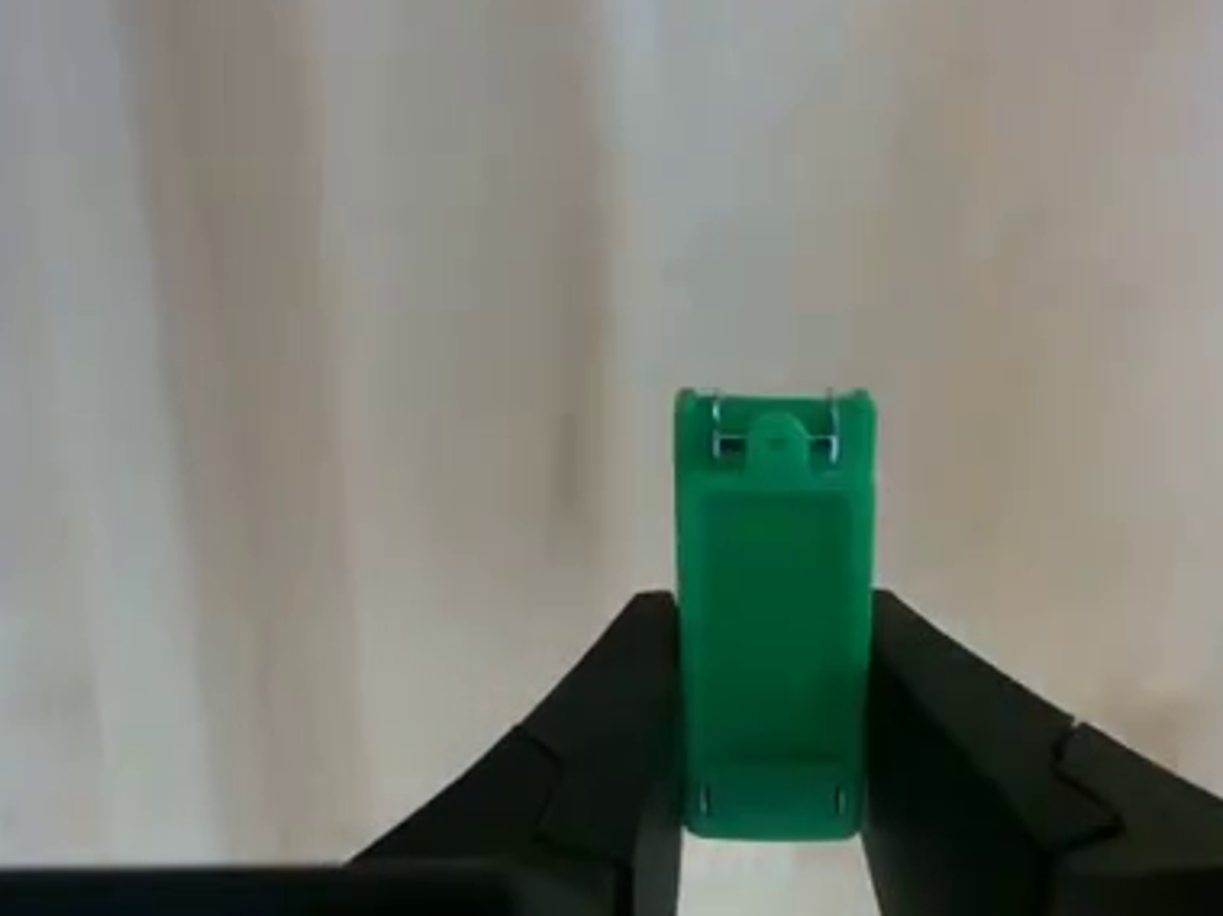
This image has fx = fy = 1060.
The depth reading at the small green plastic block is 0.09 metres.
